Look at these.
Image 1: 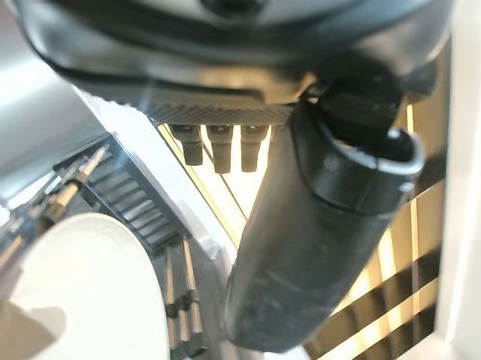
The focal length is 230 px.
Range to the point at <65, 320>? 0.168 m.
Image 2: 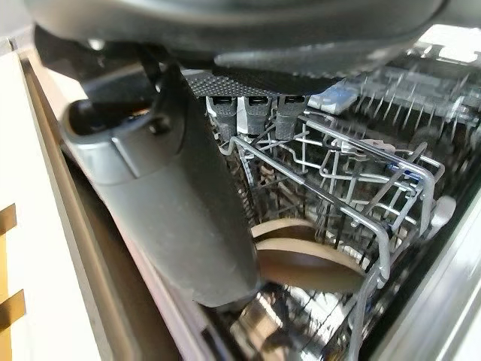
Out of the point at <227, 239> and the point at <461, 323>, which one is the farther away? The point at <461, 323>.
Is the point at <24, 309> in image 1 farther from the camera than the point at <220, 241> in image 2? Yes.
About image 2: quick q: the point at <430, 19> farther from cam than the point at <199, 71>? No.
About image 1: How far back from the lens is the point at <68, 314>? 0.170 m.
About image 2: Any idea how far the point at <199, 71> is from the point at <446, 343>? 0.215 m.
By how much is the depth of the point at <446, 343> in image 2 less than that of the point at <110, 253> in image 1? 0.063 m.
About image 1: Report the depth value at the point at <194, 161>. 0.145 m.
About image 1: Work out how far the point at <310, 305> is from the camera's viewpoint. 0.069 m.
